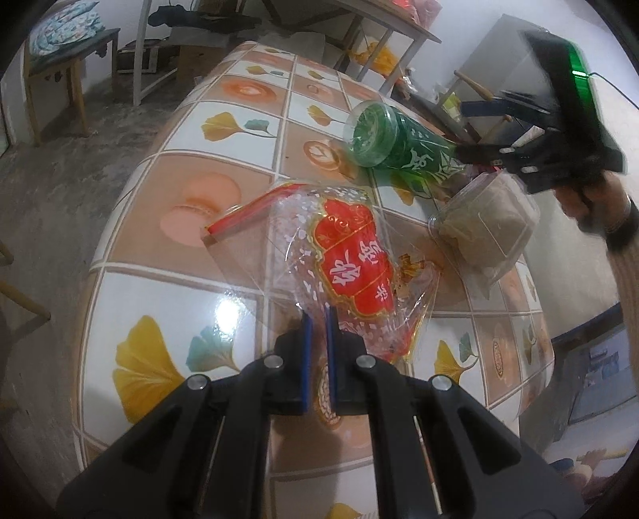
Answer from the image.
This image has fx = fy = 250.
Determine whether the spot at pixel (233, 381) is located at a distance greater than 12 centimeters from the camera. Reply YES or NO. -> NO
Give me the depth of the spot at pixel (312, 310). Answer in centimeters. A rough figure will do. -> 13 centimeters
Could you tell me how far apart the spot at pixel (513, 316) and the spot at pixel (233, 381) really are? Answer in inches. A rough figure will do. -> 13 inches
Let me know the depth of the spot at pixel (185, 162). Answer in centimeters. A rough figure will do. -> 15 centimeters
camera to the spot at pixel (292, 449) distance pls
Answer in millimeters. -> 91 millimeters
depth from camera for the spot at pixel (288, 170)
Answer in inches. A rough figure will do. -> 7 inches
